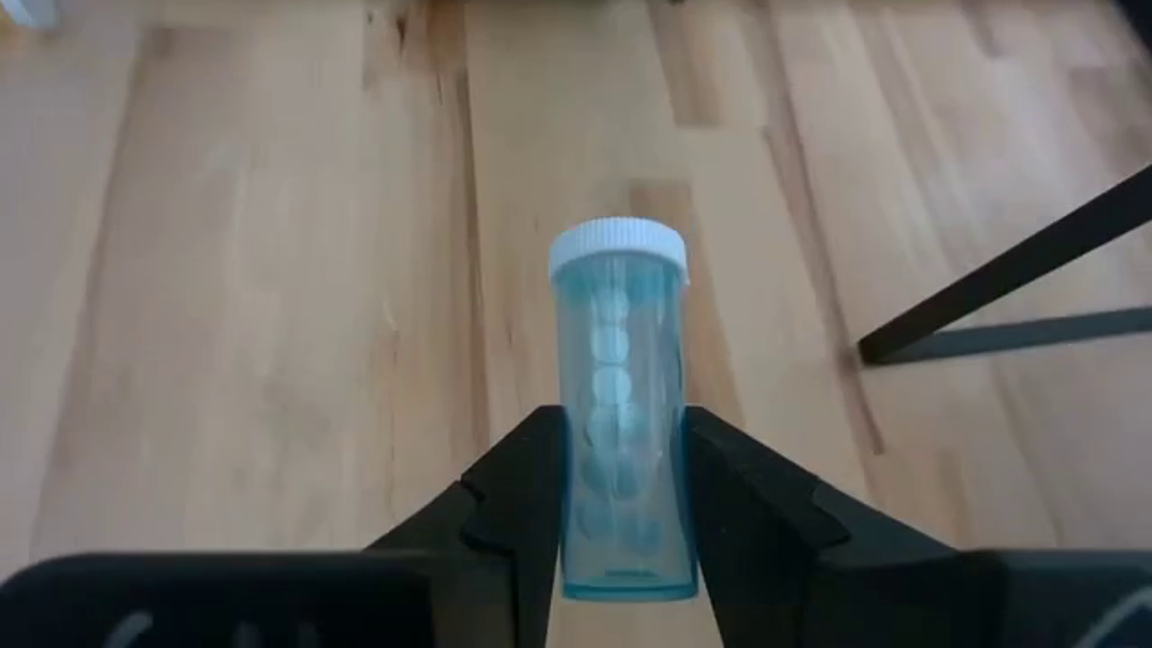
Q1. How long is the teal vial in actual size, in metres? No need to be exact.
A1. Around 0.06 m

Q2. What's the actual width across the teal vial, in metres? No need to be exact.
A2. Around 0.02 m

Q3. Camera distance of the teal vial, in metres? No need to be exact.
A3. Around 0.09 m

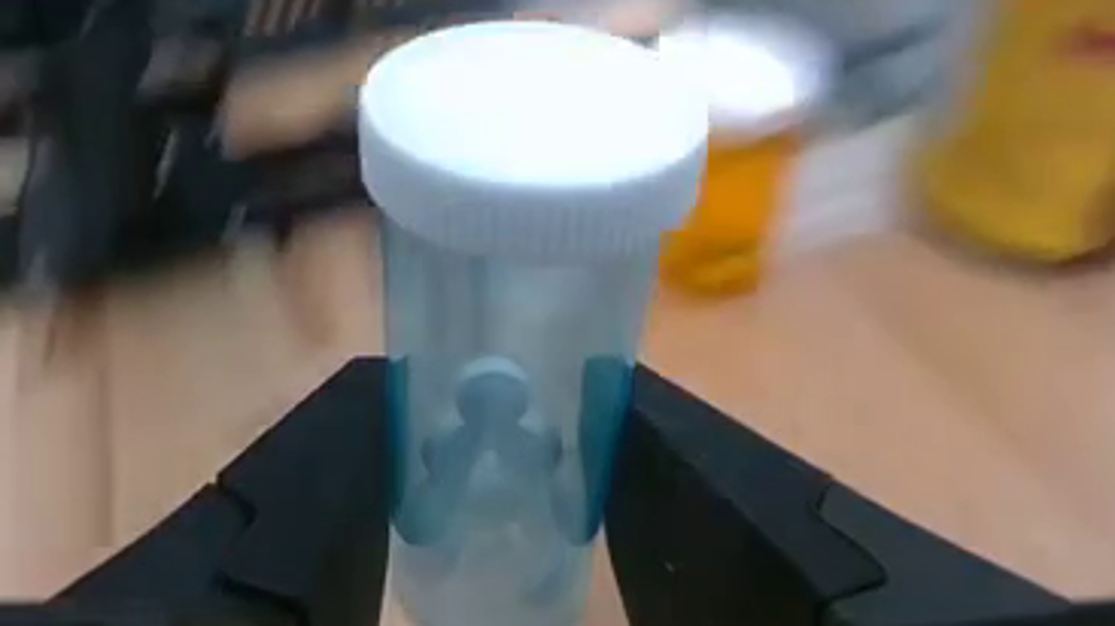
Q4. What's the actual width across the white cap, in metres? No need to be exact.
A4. Around 0.03 m

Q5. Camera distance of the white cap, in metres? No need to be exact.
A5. Around 0.08 m

